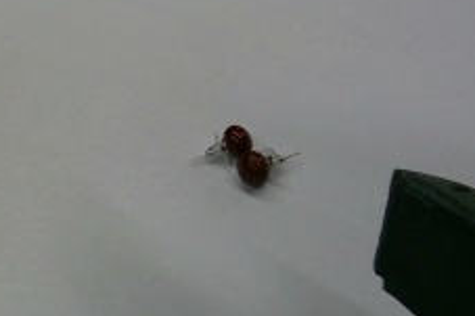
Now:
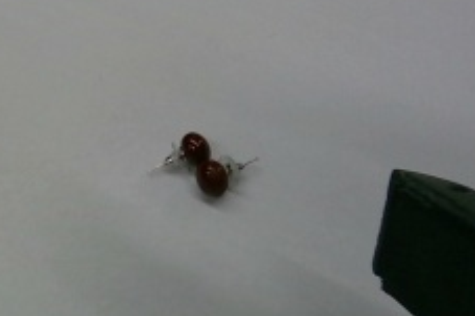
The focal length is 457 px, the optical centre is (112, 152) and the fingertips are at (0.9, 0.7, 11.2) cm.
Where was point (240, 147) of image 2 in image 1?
[282, 141]
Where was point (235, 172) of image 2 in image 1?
[276, 164]
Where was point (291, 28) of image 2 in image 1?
[336, 33]
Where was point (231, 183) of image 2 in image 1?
[271, 174]
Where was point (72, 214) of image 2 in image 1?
[113, 197]
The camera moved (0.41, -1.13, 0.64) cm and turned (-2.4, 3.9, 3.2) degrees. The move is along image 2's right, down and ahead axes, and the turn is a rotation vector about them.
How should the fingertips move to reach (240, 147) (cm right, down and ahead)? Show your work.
In image 1: (282, 141)
Lens distortion: small
With the camera's turn undone = (282, 141) rotated by (2.4, -3.9, -3.2) degrees = (246, 114)
Parallax in y = 114 − 147 = -33 px
Pixels from centre = 114 − 152 = -38 px
Depth = (focal length × move down − pixels from centre × move ahead) / parallax = (457 × (-1.13) − (-38) × 0.64) / (-33) = (-516.41 − (-24.32)) / (-33) = -492.09 / (-33) = 14.9 cm
Right of the camera = (x − centre x) × depth / focal length = (240 − 112) × 14.9 / 457 = 4.2 cm
Down from the camera = (y − centre y) × depth / focal length = (147 − 152) × 14.9 / 457 = -0.2 cm
From the fingertips = (right, down, depth) − fingertips = (4.2, -0.2, 14.9) − (0.9, 0.7, 11.2) = (3.3, -0.9, 3.7) cm
Between the fingers? no
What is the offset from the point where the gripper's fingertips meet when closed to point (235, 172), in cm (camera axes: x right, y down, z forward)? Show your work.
In image 1: (276, 164)
Lens distortion: small
With the camera's turn undone = (276, 164) rotated by (2.4, -3.9, -3.2) degrees = (242, 137)
Parallax in y = 137 − 172 = -35 px
Pixels from centre = 137 − 152 = -15 px
Depth = (focal length × move down − pixels from centre × move ahead) / parallax = (457 × (-1.13) − (-15) × 0.64) / (-35) = (-516.41 − (-9.6)) / (-35) = -506.81 / (-35) = 14.5 cm
Right of the camera = (x − centre x) × depth / focal length = (235 − 112) × 14.5 / 457 = 3.9 cm
Down from the camera = (y − centre y) × depth / focal length = (172 − 152) × 14.5 / 457 = 0.6 cm
From the fingertips = (right, down, depth) − fingertips = (3.9, 0.6, 14.5) − (0.9, 0.7, 11.2) = (3.0, -0.1, 3.3) cm
Between the fingers? no
